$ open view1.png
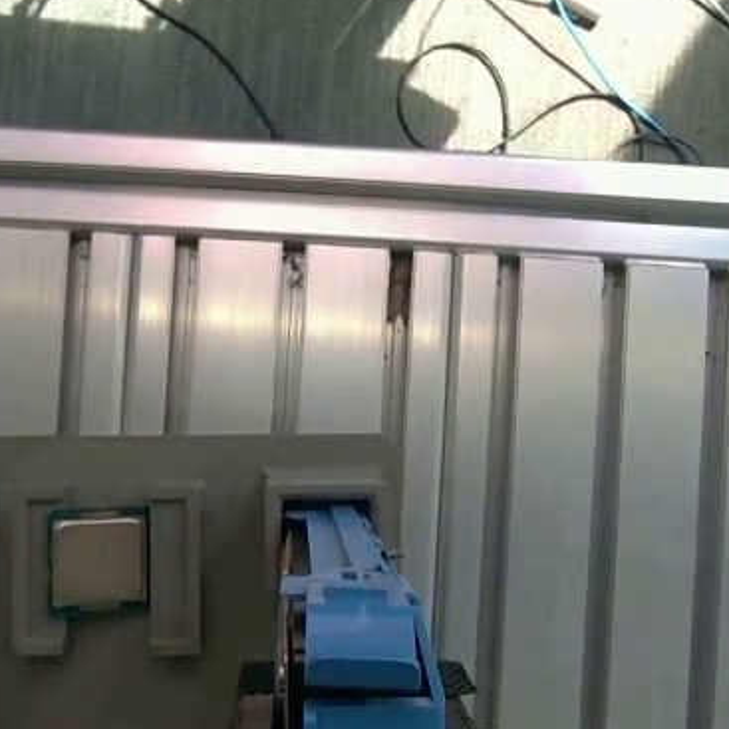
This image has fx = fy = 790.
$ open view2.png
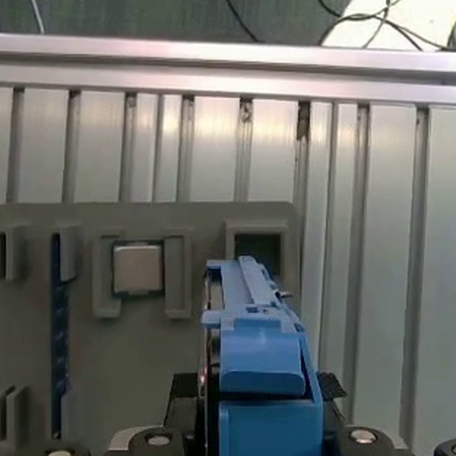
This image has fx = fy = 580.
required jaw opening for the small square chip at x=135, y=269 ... 0.033 m.
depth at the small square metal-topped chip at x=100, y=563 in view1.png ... 0.272 m.
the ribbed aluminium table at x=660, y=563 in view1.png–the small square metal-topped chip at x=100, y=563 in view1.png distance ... 0.204 m.
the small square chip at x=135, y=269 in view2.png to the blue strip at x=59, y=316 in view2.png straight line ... 0.058 m.
